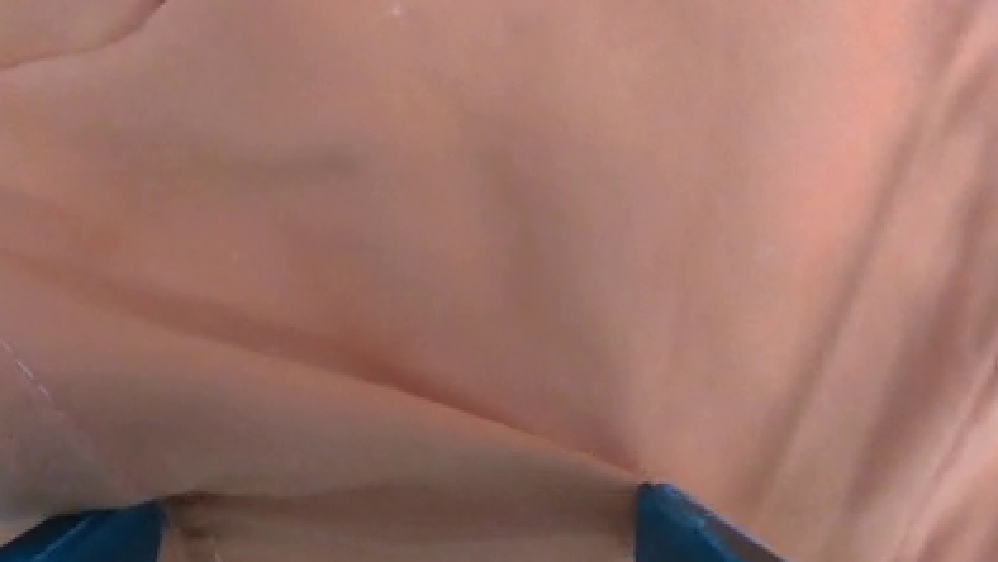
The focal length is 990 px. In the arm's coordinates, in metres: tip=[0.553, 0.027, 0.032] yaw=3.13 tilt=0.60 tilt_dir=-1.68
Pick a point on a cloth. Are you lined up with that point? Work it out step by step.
Cloth: at (383, 143)
Going straight down, the gripper lands at: (392, 502)
Gap right in the picture ~ -0.002 m
Gap up in the picture ~ 0.053 m
Picture right, in the arm's axes = (cos(yaw), sin(yaw)) = (cos(3.13), sin(3.13)) = (-1.000, 0.012)
Picture up, in the arm's axes = (-sin(yaw), cos(yaw)) = (-0.012, -1.000)
Move = gap right * picture right + gap up * picture up = -0.002 * (-1.000, 0.012) + 0.053 * (-0.012, -1.000) = (0.001, -0.053) m
Goal = tip + move = (0.553, 0.027) + (0.001, -0.053) = (0.554, -0.026) m
Length of the move = sqrt(0.001**2 + (-0.053)**2) = 0.053 m
Lined up (within 0.02 m)? 0.053 >= 0.02, so no
